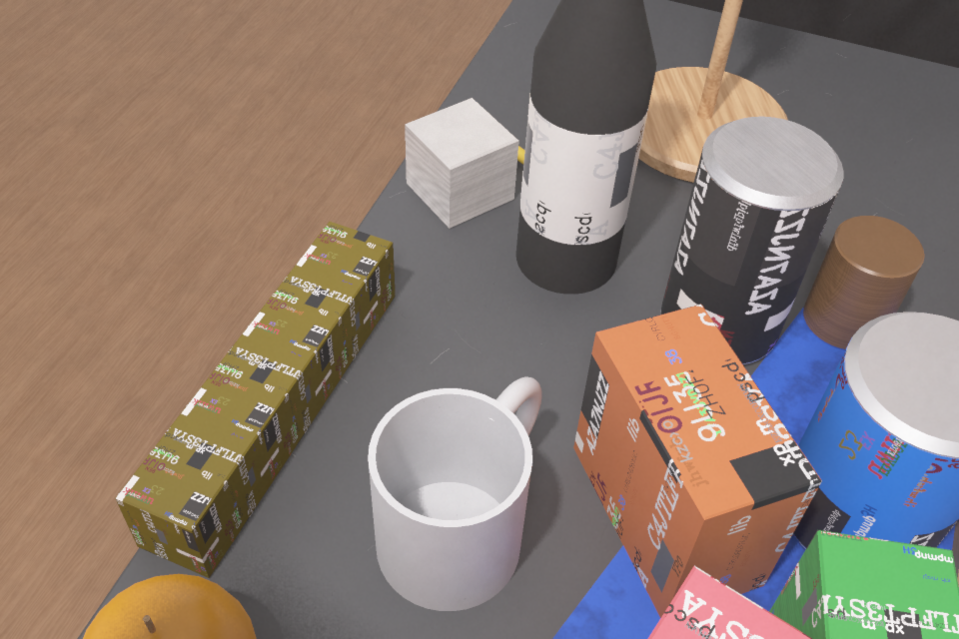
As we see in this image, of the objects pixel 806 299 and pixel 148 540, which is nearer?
pixel 148 540

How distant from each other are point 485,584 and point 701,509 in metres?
0.108

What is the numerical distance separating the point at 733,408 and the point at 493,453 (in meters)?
0.109

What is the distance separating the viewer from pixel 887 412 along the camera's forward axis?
38.8cm

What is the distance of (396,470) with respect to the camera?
0.452 meters

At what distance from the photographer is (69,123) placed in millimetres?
1804

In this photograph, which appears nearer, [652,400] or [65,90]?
[652,400]

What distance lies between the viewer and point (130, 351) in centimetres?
146.6

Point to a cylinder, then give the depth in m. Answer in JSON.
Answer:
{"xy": [861, 277], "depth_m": 0.511}

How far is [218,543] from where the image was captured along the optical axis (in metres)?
0.446

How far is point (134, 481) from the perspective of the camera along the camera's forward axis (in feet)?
1.411

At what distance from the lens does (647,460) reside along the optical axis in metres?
0.413

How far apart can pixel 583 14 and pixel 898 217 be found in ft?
0.937

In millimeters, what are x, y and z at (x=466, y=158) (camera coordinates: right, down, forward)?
(-8, -92, 572)

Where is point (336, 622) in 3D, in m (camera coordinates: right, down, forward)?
(-0.063, 0.133, 0.439)

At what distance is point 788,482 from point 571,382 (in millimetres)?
163

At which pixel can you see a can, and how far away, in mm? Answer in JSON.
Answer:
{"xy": [752, 228], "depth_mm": 462}

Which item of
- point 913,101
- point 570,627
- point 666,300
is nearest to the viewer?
point 570,627

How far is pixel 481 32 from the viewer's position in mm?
2040
